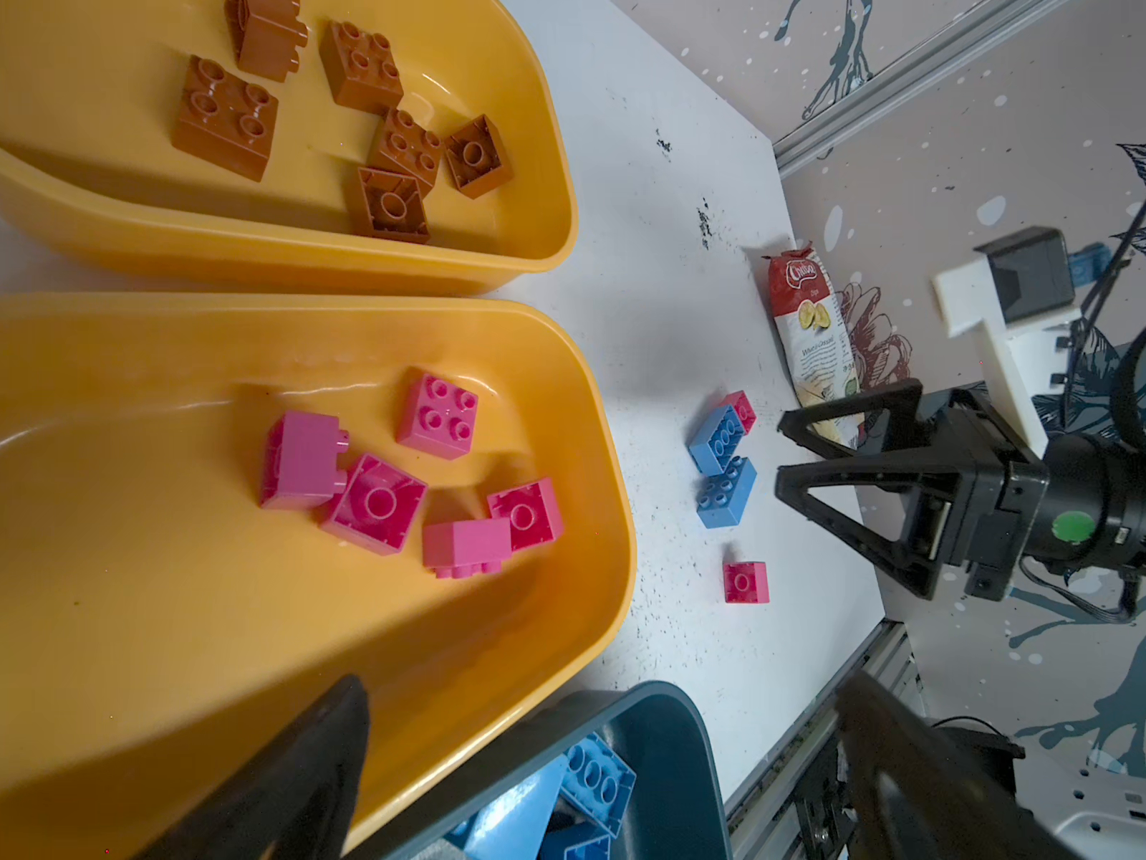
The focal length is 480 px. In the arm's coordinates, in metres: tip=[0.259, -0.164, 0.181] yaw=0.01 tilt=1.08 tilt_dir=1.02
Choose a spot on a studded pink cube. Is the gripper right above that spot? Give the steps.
Studded pink cube: pixel (440, 413)
Where the gripper would land: (326, 658)
Gap right in the image ≈ 0.025 m
Gap up in the image ≈ 0.103 m
Image right, in the arm's axes = (cos(yaw), sin(yaw)) = (cos(0.01), sin(0.01)) = (1.000, 0.010)
Image up, in the arm's axes = (-sin(yaw), cos(yaw)) = (-0.010, 1.000)
Move = gap right × image right + gap up × image up = 0.025 × (1.000, 0.010) + 0.103 × (-0.010, 1.000) = (0.024, 0.103) m
New position = tip + move = (0.259, -0.164) + (0.024, 0.103) = (0.283, -0.061) m
Length of the move = √(0.024² + 0.103²) = 0.106 m
Lined up (within 0.02 m)? 0.106 ≥ 0.02, so no
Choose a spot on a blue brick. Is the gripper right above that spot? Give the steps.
Blue brick: pixel (726, 491)
Where the gripper would land: (326, 658)
Gap right in the image ≈ 0.287 m
Gap up in the image ≈ 0.111 m
Image right, in the arm's axes = (cos(yaw), sin(yaw)) = (cos(0.01), sin(0.01)) = (1.000, 0.010)
Image up, in the arm's axes = (-sin(yaw), cos(yaw)) = (-0.010, 1.000)
Move = gap right × image right + gap up × image up = 0.287 × (1.000, 0.010) + 0.111 × (-0.010, 1.000) = (0.286, 0.114) m
New position = tip + move = (0.259, -0.164) + (0.286, 0.114) = (0.545, -0.050) m
Length of the move = √(0.286² + 0.114²) = 0.308 m
Lined up (within 0.02 m)? 0.308 ≥ 0.02, so no
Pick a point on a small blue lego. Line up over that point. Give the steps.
Small blue lego: pixel (597, 783)
Where the gripper would land: (326, 658)
Gap right in the image ≈ 0.149 m
Gap up in the image ≈ -0.065 m
Image right, in the arm's axes = (cos(yaw), sin(yaw)) = (cos(0.01), sin(0.01)) = (1.000, 0.010)
Image up, in the arm's axes = (-sin(yaw), cos(yaw)) = (-0.010, 1.000)
Move = gap right × image right + gap up × image up = 0.149 × (1.000, 0.010) + (-0.065) × (-0.010, 1.000) = (0.150, -0.064) m
New position = tip + move = (0.259, -0.164) + (0.150, -0.064) = (0.409, -0.228) m
Length of the move = √(0.150² + (-0.064)²) = 0.163 m
Lined up before moving (within 0.02 m)? 0.163 ≥ 0.02, so no
